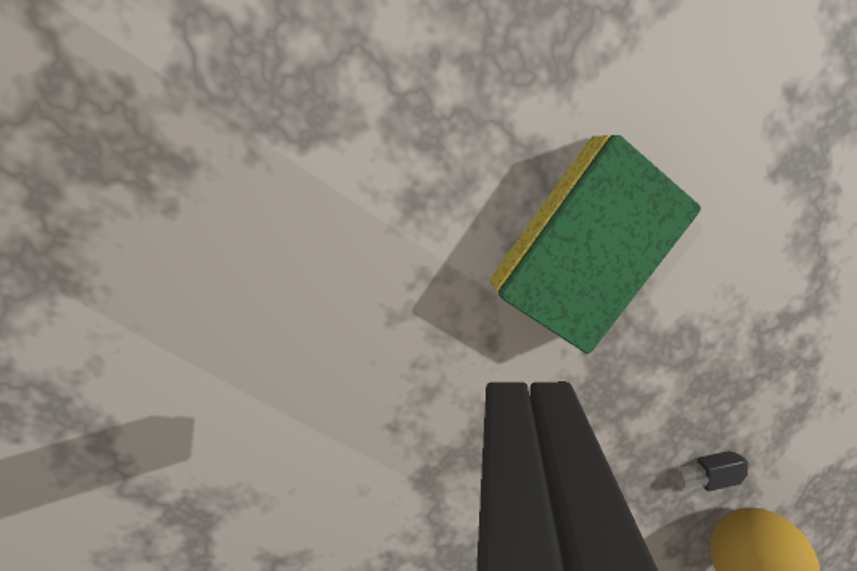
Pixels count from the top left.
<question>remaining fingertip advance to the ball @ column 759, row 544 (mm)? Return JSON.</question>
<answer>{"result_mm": 107}</answer>
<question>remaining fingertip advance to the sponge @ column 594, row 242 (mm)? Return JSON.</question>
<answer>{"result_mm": 68}</answer>
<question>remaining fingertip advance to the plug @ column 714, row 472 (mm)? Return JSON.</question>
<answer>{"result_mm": 124}</answer>
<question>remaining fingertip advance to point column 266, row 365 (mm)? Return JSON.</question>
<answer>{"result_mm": 72}</answer>
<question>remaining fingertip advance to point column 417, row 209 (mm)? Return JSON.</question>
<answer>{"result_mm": 76}</answer>
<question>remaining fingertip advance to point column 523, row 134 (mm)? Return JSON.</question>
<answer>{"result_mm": 81}</answer>
